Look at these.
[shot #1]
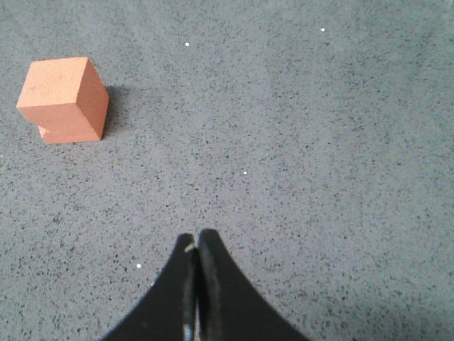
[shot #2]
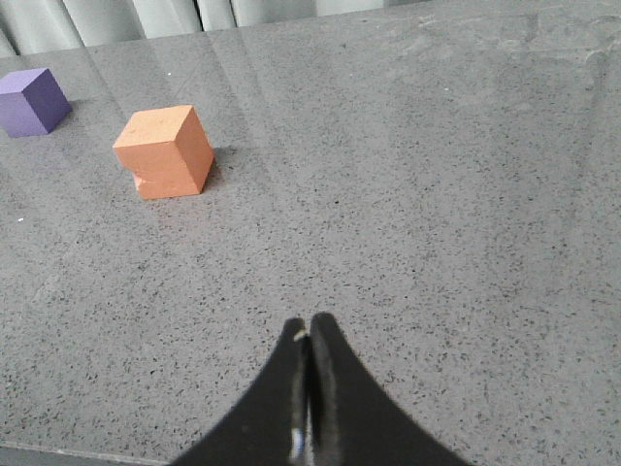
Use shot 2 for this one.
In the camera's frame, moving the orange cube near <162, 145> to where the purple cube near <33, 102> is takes 0.204 m left, 0.077 m up and 0.167 m forward.
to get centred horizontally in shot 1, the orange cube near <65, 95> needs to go right.
